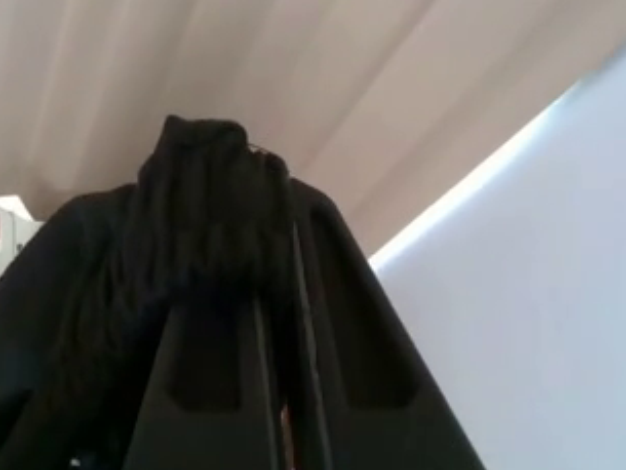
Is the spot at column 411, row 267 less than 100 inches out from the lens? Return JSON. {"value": true}
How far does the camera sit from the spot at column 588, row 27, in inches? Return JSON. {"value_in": 36.7}
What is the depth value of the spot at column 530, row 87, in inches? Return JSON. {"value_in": 39.6}
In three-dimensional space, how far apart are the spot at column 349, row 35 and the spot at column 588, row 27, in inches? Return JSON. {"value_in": 12.2}
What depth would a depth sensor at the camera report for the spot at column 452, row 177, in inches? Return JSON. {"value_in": 45.1}
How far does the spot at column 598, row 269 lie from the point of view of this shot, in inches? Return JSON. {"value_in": 31.5}
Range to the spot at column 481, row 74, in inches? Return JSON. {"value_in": 39.2}
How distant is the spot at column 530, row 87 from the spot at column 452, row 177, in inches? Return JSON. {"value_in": 7.9}
